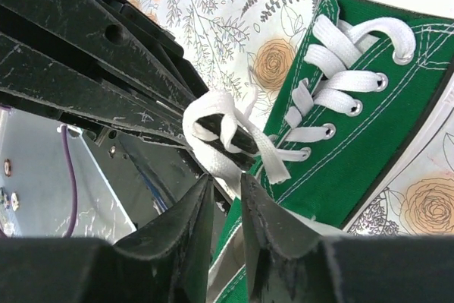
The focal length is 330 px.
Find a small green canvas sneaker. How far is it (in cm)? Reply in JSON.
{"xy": [393, 48], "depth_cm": 16.0}
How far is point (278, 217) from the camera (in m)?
0.09
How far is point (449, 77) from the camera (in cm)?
15.8
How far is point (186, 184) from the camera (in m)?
0.33
